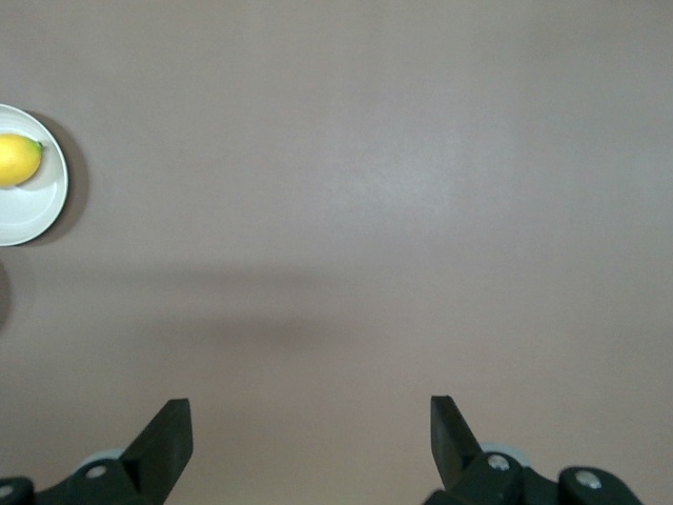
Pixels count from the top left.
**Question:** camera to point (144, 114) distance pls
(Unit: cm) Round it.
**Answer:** Maybe 58 centimetres.

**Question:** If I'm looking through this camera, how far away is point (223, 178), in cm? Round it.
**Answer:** 59 centimetres.

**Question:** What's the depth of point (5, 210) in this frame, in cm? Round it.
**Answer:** Looks like 59 centimetres.

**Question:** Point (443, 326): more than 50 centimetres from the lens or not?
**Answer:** yep

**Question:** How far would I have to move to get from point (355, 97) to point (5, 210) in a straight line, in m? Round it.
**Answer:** My estimate is 0.54 metres.

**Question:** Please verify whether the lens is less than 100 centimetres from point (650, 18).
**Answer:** yep

